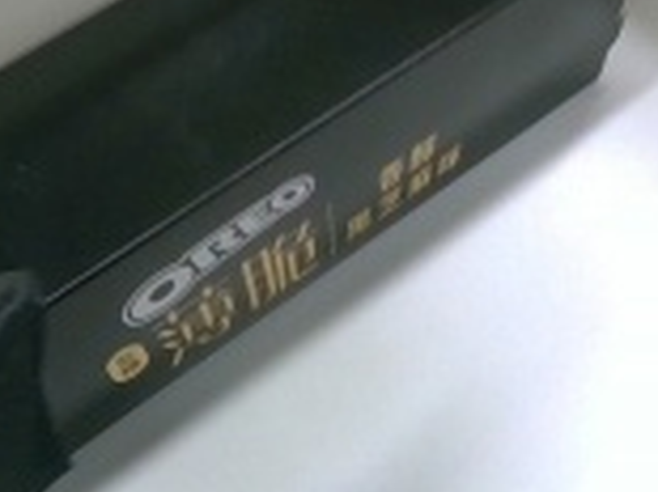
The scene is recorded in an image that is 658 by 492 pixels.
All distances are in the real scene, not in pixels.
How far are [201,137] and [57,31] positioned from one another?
4.1cm

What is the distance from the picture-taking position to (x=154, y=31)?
171mm

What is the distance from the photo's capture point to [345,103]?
16.4 cm

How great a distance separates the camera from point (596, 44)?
20.9 centimetres

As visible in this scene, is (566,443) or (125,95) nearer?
(125,95)

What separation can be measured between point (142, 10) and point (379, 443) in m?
0.097

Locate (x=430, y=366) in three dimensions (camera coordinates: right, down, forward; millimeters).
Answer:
(21, 25, 194)

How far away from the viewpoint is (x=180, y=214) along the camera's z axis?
0.504ft

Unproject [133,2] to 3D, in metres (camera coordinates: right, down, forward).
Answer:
(-0.037, -0.046, 0.175)

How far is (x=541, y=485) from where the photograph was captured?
7.14 inches

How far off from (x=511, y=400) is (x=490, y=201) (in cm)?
4.7

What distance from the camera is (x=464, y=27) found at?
171 millimetres

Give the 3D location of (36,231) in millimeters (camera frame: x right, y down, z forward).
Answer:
(-49, -2, 152)

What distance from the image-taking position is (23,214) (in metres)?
0.153

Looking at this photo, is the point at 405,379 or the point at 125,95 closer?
the point at 125,95

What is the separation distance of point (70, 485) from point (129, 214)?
0.065m

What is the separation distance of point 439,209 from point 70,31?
0.089 metres

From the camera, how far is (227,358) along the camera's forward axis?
0.641 ft

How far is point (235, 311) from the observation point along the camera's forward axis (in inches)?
7.37

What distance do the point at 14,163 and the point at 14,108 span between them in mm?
12
